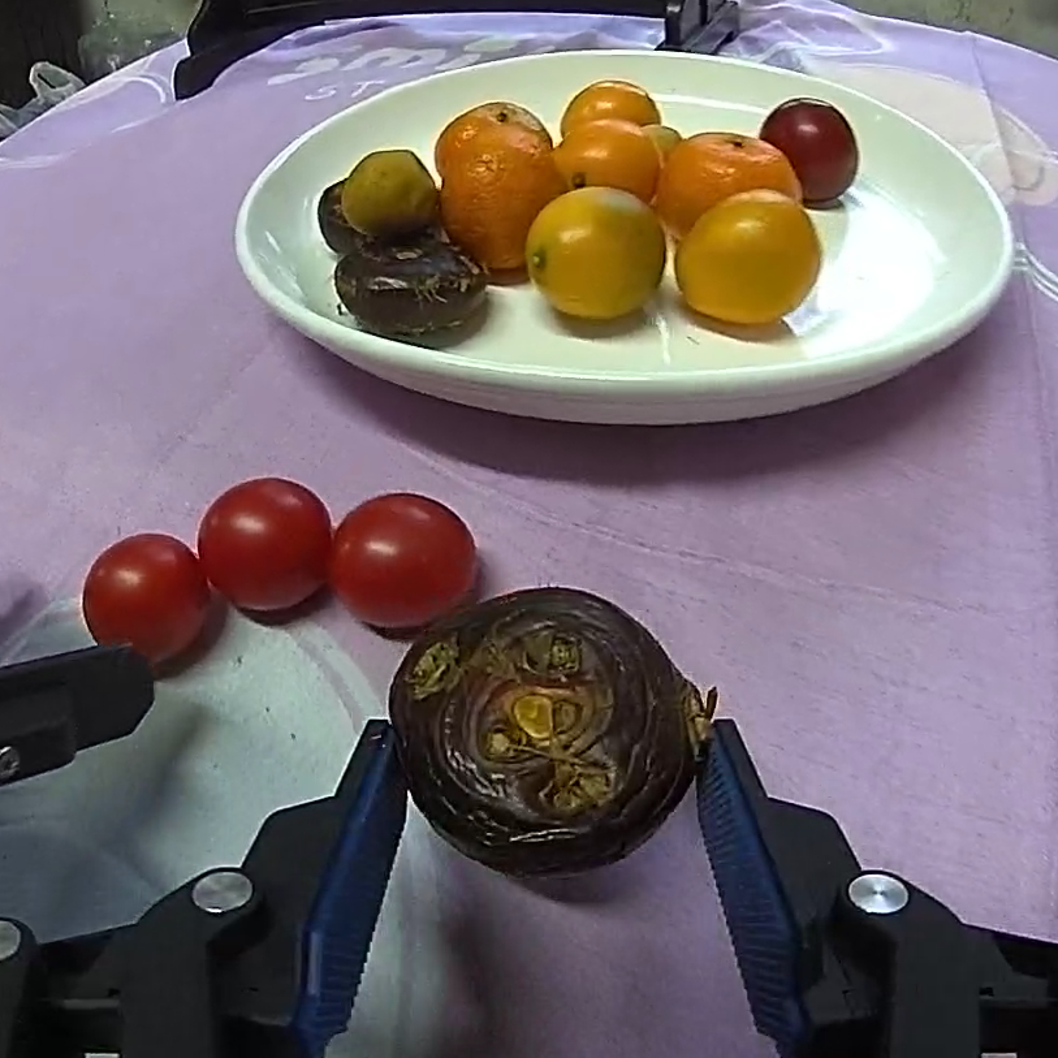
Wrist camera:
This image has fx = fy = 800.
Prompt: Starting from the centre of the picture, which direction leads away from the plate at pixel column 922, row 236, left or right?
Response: left

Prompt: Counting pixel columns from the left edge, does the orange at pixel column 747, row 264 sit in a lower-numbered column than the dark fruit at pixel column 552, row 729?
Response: no

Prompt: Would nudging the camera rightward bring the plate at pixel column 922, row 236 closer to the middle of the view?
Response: yes

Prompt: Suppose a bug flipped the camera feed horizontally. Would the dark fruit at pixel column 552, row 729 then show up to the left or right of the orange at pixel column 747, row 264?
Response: right

